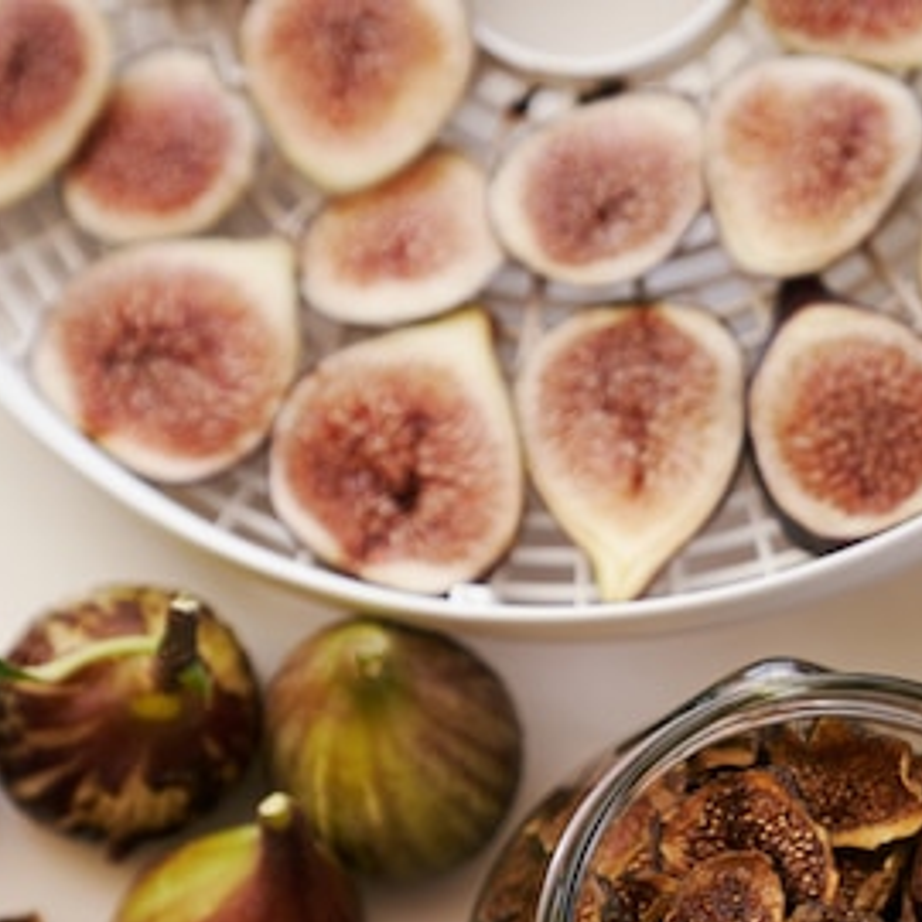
Tell me how wide the halved fig on tray @ (633, 431) is.
a. 21 millimetres b. 38 millimetres

b

i need the depth for the halved fig on tray @ (633, 431)
a. 561 millimetres b. 1008 millimetres c. 1810 millimetres

a

